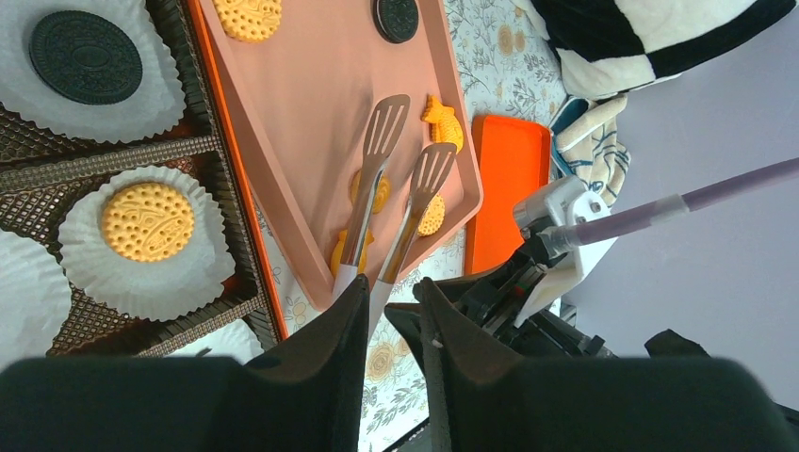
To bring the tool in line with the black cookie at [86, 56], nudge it left.
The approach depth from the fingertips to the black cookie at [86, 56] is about 12.0 cm.
